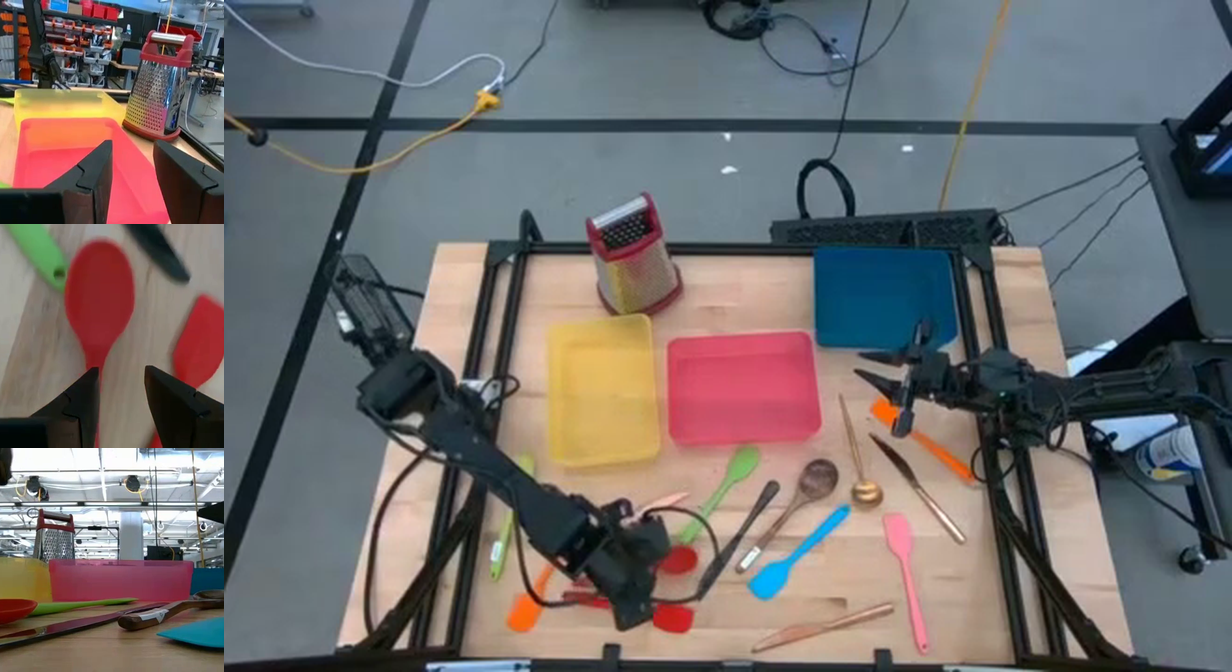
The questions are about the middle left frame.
| gripper-frame in-plane fingertip move to the green handle at [39, 252] | 45 millimeters left; 62 millimeters up |
| the red spatula at [204, 342] L/R of the fingertips | Right |
| axial distance tip to the red spoon at [99, 305] | 18 millimeters |
| lateral move to align with the red spoon at [99, 305] | 12 millimeters left |
| Cam-frame gripper up/down to face the red spoon at [99, 305] | Up |
| gripper-frame vertical shift to the red spatula at [204, 342] | 4 millimeters up |
